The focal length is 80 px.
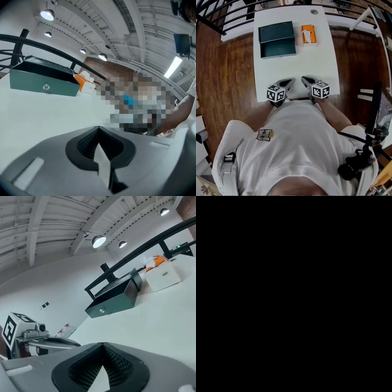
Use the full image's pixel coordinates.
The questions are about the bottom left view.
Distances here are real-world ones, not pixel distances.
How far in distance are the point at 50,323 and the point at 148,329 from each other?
264.2 centimetres

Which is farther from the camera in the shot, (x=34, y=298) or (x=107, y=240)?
(x=107, y=240)

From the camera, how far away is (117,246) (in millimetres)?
4932

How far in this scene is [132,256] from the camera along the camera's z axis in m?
0.927

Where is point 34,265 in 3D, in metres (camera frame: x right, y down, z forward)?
(-2.295, -1.105, 2.471)

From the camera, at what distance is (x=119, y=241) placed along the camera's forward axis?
472.0 centimetres

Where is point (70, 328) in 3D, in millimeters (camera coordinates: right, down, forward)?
(-897, 1089, 2376)

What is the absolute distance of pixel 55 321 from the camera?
2.240 m

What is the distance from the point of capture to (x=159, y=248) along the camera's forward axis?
3551mm

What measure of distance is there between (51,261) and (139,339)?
12.016ft

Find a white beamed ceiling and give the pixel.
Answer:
[37, 218]

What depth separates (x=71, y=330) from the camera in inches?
91.15

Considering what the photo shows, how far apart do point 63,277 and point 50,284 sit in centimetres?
58.4

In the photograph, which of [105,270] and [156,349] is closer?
[156,349]

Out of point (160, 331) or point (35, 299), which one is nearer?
point (160, 331)

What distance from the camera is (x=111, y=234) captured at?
12.622 ft

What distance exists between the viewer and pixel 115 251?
16.803 ft

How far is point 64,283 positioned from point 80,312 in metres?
1.251
